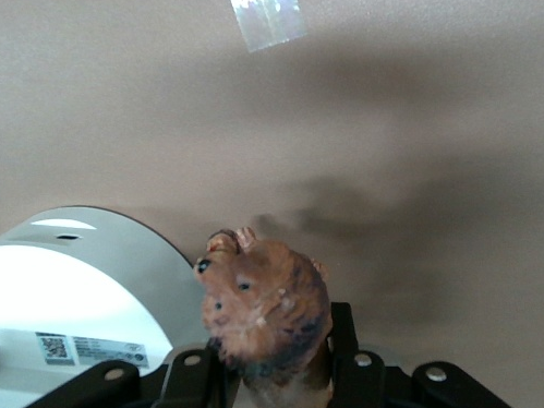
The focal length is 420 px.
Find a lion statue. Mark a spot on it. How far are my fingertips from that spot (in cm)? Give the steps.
Where the fingertips would meet: at (287, 327), depth ≈ 16.4 cm
Lion statue: at (267, 307), depth ≈ 11.4 cm
Forward = object depth − fingertip depth = 11.4 − 16.4 = -5.0 cm
Right of the fingertips ≈ -0.2 cm
Down from the fingertips ≈ -2.5 cm
Distance = √(forward² + right² + down²) = √((-5.0)² + (-0.2)² + (-2.5)²) = 5.6 cm
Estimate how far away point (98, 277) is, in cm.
15.9
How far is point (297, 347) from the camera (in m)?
0.115
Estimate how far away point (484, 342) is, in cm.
18.4
